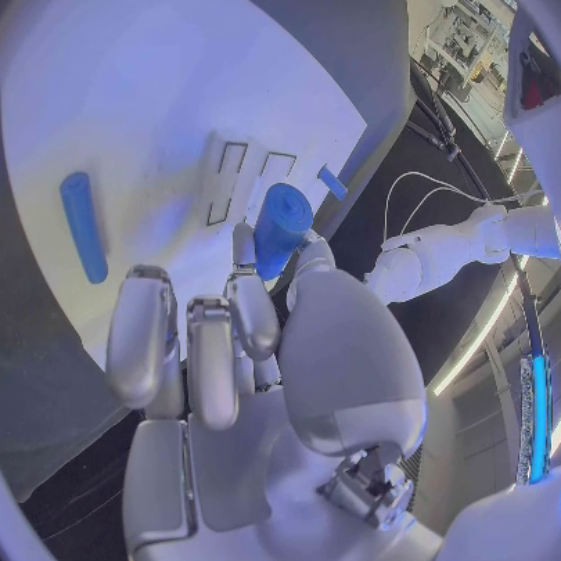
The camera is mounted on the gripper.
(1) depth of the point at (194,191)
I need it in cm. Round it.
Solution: About 12 cm.
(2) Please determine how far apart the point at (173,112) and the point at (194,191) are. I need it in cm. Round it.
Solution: About 5 cm.
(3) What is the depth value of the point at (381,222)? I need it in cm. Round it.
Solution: About 68 cm.
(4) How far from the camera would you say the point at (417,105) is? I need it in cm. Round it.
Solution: About 48 cm.
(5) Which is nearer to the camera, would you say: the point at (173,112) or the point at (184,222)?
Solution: The point at (173,112).
